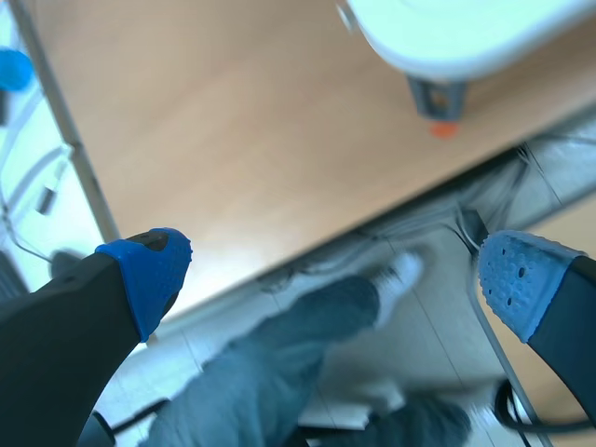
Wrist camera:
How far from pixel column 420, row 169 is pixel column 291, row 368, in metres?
0.555 metres
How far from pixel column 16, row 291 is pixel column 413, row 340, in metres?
1.025 metres
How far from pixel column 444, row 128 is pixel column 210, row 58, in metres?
0.324 metres
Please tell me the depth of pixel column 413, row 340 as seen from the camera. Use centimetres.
114.8 centimetres
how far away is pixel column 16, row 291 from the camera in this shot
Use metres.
0.660 metres
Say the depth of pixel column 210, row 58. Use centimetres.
50.1 centimetres
